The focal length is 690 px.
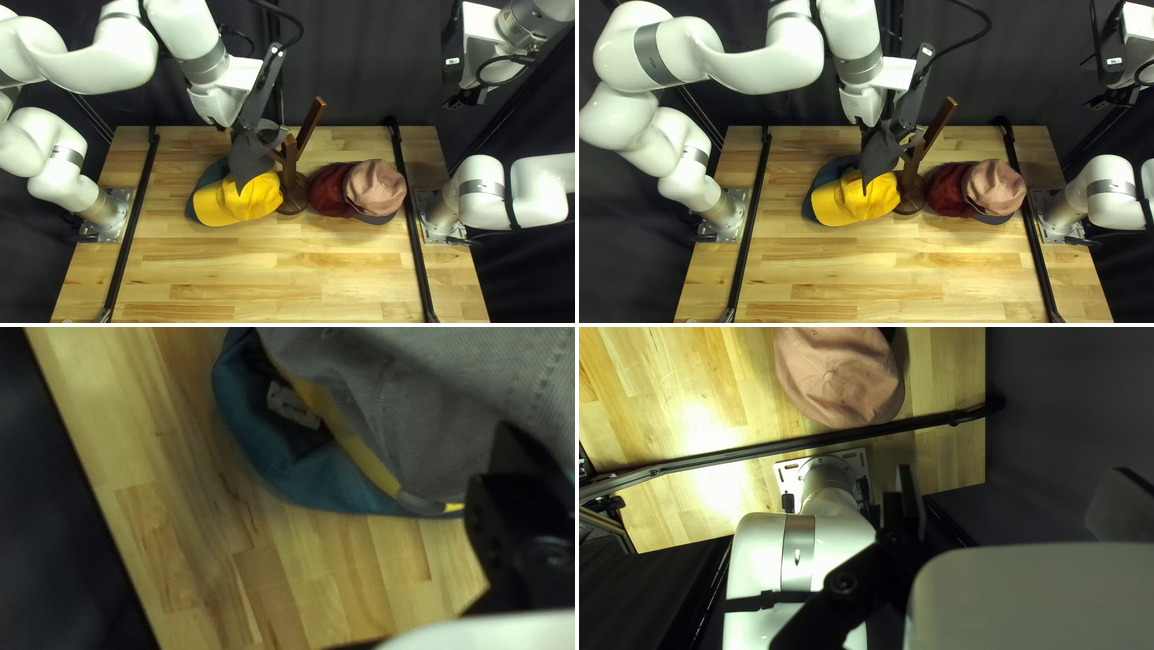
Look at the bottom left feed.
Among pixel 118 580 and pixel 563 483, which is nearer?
pixel 563 483

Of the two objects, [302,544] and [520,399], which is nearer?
[520,399]

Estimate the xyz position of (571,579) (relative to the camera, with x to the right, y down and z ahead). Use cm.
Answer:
(4.3, 1.4, 10.7)

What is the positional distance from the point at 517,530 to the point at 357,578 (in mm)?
557

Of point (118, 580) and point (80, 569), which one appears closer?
point (80, 569)

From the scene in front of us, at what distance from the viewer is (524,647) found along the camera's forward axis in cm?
7.5

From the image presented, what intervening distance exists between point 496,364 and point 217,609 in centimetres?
59.7

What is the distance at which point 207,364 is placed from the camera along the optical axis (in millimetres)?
595

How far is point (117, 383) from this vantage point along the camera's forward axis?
605 mm

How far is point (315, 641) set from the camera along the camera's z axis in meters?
0.708

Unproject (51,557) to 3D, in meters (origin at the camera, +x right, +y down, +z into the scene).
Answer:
(-0.243, 0.070, 0.695)

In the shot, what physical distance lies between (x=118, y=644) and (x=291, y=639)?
0.797 feet

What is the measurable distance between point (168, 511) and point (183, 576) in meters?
0.074

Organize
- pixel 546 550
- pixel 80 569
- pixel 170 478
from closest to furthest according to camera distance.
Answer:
pixel 546 550, pixel 170 478, pixel 80 569

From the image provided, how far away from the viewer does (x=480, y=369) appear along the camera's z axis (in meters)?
0.133

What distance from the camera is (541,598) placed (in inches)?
4.01

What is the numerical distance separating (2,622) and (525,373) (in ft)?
1.883

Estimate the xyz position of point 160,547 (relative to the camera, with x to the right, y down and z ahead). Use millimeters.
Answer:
(-127, 58, 672)

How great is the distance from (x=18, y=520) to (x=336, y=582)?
313 millimetres

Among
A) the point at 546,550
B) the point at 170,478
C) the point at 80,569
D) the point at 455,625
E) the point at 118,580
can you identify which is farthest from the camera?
the point at 118,580

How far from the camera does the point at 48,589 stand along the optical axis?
0.680 meters

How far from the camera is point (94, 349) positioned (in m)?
0.594

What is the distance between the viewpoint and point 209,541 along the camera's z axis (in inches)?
26.26
